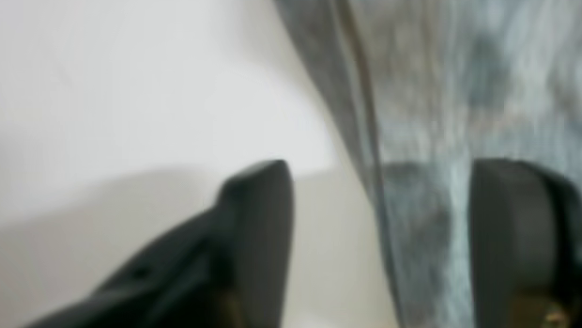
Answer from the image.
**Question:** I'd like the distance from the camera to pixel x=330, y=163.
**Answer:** 145 mm

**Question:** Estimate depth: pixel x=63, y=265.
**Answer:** 210 mm

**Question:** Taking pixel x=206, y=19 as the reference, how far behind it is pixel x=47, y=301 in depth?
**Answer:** 74 mm

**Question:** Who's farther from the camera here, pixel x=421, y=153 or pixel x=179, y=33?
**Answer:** Pixel x=179, y=33

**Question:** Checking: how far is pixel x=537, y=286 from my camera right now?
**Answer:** 72 mm

